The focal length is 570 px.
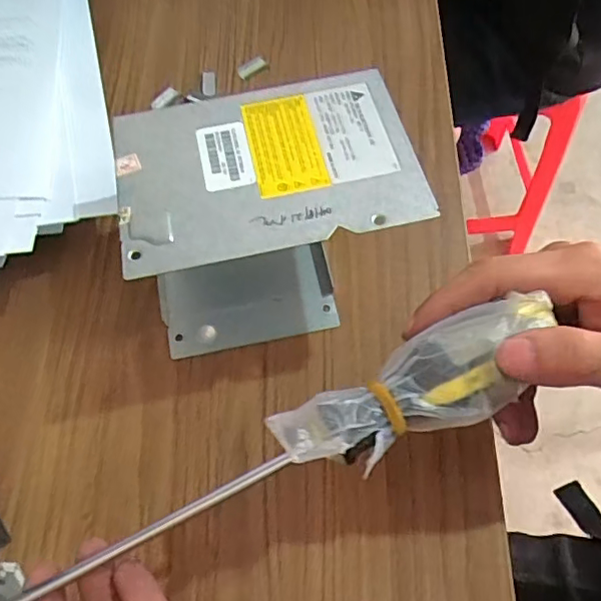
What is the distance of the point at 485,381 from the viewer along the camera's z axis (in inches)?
8.97

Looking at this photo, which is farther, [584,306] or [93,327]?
[93,327]

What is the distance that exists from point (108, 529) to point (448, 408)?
7.42 inches

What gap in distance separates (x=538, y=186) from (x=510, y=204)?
16.0 centimetres

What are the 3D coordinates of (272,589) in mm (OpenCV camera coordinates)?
(-14, 143, 282)

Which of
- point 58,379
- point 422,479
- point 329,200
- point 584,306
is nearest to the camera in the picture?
point 584,306

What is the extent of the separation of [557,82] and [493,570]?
0.644m

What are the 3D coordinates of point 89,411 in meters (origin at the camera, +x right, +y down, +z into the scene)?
(-0.120, 0.063, 0.323)

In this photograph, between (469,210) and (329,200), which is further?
(469,210)

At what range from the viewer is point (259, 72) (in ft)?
1.396

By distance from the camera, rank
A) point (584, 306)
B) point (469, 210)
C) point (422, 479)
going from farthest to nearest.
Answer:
point (469, 210), point (422, 479), point (584, 306)

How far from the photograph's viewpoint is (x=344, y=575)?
11.24 inches

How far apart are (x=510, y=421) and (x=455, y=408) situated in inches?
1.83

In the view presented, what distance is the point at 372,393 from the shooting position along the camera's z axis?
0.768 feet

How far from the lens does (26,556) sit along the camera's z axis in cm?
28.9

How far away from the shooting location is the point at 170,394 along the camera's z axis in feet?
1.070

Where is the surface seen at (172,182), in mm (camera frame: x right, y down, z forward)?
(-63, -58, 282)

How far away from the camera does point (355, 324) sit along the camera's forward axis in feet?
1.133

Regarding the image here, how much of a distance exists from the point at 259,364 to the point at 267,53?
0.249 meters

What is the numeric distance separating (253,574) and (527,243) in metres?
1.044

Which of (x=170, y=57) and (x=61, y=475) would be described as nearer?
(x=61, y=475)

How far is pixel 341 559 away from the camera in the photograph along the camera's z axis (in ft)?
0.946

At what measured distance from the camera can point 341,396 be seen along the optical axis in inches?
9.37
